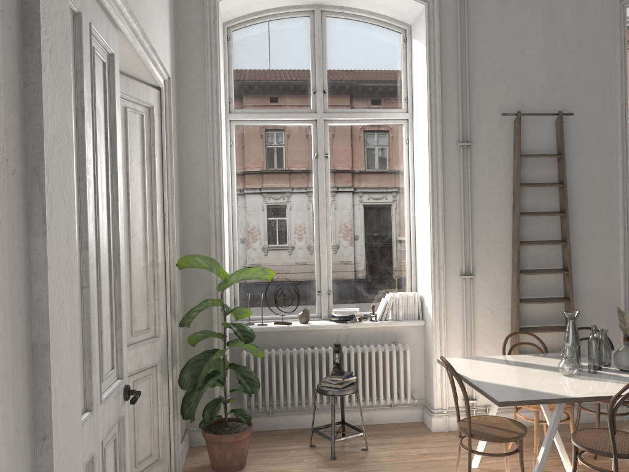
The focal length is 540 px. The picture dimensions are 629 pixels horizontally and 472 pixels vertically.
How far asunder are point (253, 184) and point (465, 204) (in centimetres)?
195

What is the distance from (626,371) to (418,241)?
2061 millimetres

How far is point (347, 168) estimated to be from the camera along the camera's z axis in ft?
17.1

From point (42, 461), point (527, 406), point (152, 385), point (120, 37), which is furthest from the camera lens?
point (527, 406)

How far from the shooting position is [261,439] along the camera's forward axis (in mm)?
4708

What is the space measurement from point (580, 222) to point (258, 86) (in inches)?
126

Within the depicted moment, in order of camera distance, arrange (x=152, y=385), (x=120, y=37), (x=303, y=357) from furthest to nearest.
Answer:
(x=303, y=357) → (x=152, y=385) → (x=120, y=37)

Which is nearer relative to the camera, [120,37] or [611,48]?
[120,37]

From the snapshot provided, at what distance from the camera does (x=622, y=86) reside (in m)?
4.93

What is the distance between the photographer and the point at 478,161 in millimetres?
4813

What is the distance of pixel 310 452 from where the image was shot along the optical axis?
4.39 metres

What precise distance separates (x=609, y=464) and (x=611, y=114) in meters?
2.98

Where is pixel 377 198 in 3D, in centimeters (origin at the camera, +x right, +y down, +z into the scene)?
(61, -40, 525)

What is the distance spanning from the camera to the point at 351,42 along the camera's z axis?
5210 mm

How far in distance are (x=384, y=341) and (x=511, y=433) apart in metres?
1.68

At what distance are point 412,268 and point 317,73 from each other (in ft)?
6.77

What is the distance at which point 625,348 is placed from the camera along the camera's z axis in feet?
12.1

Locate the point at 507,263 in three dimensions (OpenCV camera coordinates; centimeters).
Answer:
(171, 21, 485)

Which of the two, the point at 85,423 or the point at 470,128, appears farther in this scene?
the point at 470,128

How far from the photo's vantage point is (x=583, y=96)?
4.90 metres

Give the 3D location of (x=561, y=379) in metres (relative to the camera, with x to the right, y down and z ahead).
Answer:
(1.60, 0.90, 3.53)

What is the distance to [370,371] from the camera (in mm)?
4933

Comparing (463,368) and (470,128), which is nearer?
(463,368)
